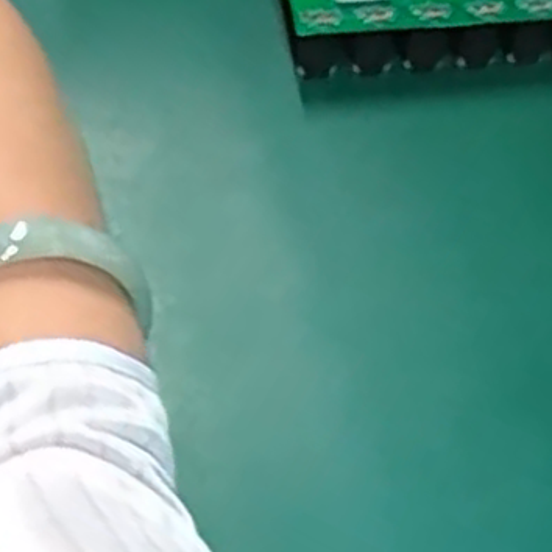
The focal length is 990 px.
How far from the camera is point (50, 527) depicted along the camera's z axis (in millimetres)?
215

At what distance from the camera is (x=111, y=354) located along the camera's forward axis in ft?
0.887

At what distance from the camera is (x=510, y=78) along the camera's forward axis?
1.371ft

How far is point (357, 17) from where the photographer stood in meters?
0.391

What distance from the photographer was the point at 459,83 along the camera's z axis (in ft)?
1.372

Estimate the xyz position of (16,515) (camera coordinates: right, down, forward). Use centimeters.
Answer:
(-5.4, 4.9, 21.8)

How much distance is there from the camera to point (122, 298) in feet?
0.948

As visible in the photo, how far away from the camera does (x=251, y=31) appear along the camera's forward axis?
16.82 inches

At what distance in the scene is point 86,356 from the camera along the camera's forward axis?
0.868ft

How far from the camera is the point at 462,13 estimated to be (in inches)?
15.54

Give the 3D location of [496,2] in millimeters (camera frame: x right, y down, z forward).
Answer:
(91, -113, 397)

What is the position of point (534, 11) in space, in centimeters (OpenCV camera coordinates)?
(10.8, -11.0, 40.2)
